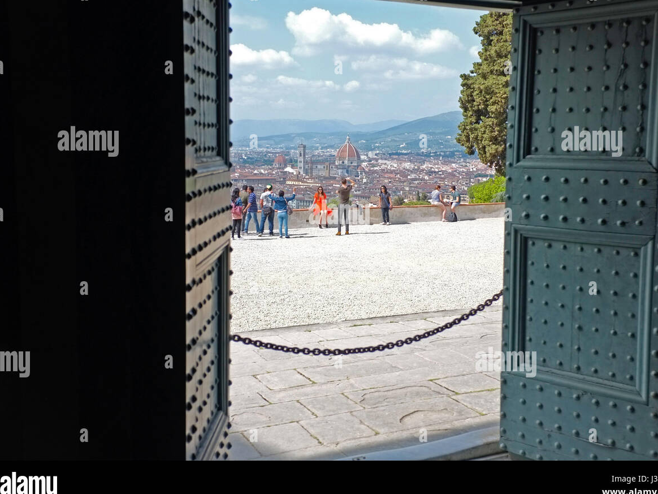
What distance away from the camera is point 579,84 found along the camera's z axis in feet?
12.7

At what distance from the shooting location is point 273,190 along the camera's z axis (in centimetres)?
1812

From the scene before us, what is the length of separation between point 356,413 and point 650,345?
2.06 meters

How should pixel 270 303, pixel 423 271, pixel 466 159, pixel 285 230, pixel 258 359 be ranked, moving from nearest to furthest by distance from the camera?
pixel 258 359 → pixel 270 303 → pixel 423 271 → pixel 285 230 → pixel 466 159

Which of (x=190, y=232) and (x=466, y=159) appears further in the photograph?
(x=466, y=159)

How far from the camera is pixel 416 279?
10931 millimetres

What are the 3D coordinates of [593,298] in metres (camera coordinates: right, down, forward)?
(1.45, 0.28, 3.90)

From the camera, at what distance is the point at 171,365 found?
110 inches

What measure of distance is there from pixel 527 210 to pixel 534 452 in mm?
1395

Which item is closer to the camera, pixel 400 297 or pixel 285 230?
pixel 400 297

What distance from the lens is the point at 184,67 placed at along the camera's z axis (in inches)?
105

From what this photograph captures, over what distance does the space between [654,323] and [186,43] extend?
2.65m

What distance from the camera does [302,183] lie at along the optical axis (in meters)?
25.4

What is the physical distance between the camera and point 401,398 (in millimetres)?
5286

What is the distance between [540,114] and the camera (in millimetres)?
4017

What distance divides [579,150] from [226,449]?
8.08 feet

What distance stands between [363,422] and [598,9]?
2.89m

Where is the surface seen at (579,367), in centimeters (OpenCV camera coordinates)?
(139, 67, 397)

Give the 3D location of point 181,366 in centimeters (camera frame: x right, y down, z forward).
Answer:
(-57, 46, 280)

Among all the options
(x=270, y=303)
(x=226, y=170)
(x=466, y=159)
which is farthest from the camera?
(x=466, y=159)

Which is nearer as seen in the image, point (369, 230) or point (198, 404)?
point (198, 404)

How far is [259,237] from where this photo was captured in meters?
16.9

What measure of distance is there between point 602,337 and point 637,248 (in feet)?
1.71
